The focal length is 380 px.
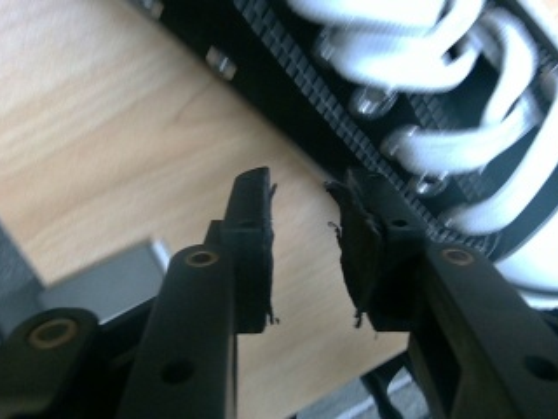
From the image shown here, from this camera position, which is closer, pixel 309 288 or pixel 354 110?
pixel 354 110

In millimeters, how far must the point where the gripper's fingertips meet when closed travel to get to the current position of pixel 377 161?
37

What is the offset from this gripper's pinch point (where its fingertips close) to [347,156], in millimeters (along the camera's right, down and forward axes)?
(18, -14, 22)

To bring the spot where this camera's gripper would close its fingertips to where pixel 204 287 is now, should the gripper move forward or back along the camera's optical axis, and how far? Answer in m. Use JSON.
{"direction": "back", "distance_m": 0.039}

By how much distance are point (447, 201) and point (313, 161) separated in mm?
51

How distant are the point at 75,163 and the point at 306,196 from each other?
84 mm

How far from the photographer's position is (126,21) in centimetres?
12.7

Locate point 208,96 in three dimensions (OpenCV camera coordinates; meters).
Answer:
(-0.025, -0.040, 0.136)

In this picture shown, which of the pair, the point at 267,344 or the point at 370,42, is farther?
the point at 267,344

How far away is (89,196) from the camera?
0.136 meters

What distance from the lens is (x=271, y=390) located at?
164 mm

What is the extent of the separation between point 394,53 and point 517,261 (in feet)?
0.338

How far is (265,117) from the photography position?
0.138 metres

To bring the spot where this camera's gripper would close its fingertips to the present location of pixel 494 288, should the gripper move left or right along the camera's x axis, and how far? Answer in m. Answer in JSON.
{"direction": "right", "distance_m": 0.033}

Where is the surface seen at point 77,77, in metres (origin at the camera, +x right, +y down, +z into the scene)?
(-0.068, -0.045, 0.128)

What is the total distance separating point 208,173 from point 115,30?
5.7 cm

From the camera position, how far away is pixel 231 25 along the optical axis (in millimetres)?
124

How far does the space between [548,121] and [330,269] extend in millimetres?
98

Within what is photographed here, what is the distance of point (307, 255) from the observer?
0.154 meters

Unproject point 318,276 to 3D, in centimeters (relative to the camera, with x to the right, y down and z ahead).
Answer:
(1.6, 2.8, 15.7)

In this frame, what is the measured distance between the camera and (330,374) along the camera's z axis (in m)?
0.167

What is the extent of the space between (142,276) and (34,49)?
3.35 inches

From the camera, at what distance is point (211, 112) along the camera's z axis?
0.450 feet

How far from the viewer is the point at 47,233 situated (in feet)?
0.447
